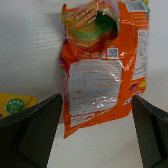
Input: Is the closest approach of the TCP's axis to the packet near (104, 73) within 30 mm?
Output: Yes.
